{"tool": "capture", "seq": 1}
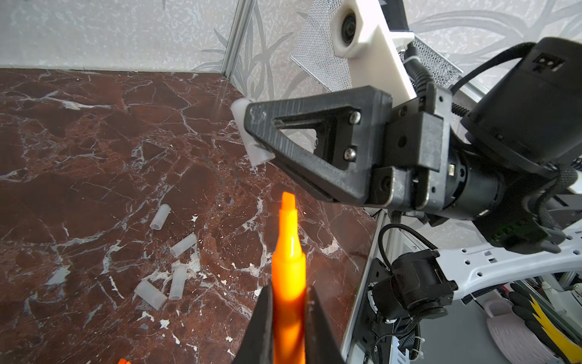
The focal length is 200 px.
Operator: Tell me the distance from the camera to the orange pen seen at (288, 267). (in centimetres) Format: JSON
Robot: {"result_cm": 8.0}
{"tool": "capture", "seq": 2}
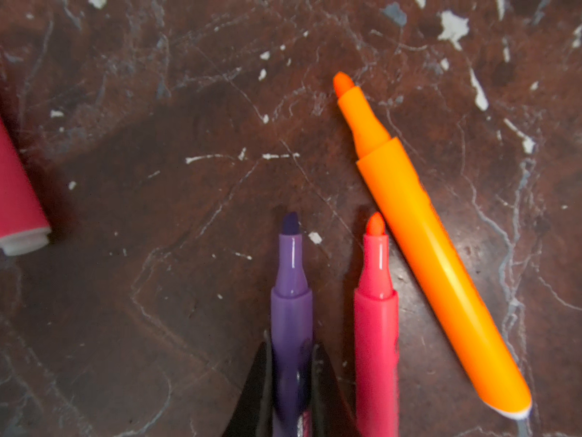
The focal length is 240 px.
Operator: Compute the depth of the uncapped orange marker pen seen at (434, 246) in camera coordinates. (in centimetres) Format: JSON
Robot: {"result_cm": 7.9}
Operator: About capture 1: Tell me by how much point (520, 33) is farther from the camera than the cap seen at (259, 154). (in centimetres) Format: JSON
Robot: {"result_cm": 28.6}
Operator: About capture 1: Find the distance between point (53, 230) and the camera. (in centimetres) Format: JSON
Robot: {"result_cm": 24.7}
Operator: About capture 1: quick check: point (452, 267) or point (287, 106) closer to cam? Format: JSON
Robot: {"result": "point (287, 106)"}
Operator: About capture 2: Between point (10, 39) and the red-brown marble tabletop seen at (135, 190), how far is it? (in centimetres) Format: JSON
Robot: {"result_cm": 6.9}
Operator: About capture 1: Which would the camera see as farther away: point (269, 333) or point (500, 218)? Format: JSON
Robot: {"result": "point (500, 218)"}
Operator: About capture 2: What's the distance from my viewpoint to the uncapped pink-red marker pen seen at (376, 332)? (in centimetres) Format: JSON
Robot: {"result_cm": 8.3}
